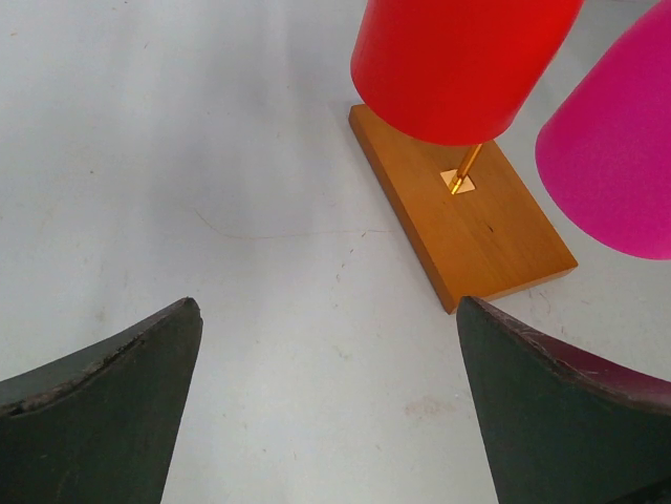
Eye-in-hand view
(1) Tell me which of the surface at <460, 43> and the surface at <82, 92> sits nearer to the lens.
A) the surface at <460, 43>
B) the surface at <82, 92>
Solution: A) the surface at <460, 43>
(2) What is the depth value of the surface at <35, 23>?
A) 0.446 metres
B) 0.043 metres
C) 0.094 metres
D) 0.205 metres
Solution: A) 0.446 metres
(3) How far from the surface at <460, 43> is the surface at <82, 92>?
A) 0.381 metres
B) 0.619 metres
Solution: A) 0.381 metres
(4) I want to know how far the surface at <442, 237> is from the camera.
A) 0.362 metres
B) 0.110 metres
C) 0.200 metres
D) 0.061 metres
Solution: A) 0.362 metres
(5) the depth at the surface at <354, 266>?
A) 0.537 metres
B) 0.803 metres
C) 0.360 metres
Solution: C) 0.360 metres
